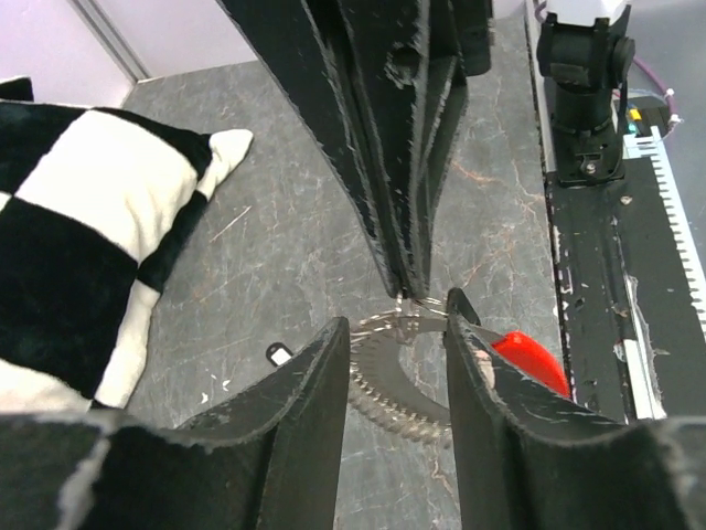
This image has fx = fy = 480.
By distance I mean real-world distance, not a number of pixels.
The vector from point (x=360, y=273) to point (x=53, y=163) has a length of 335 mm.
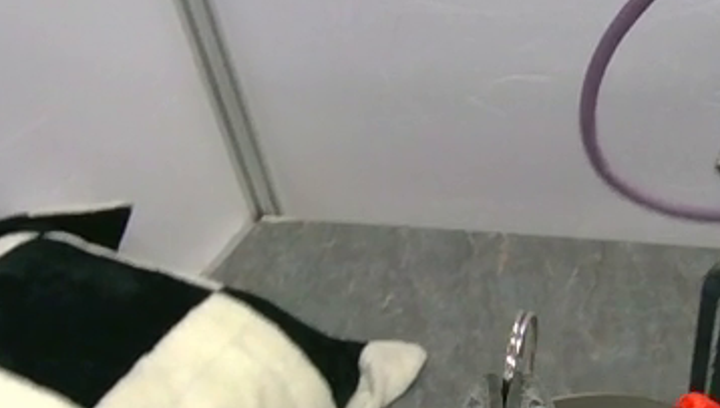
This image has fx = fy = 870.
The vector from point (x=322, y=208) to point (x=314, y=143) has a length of 91 mm.
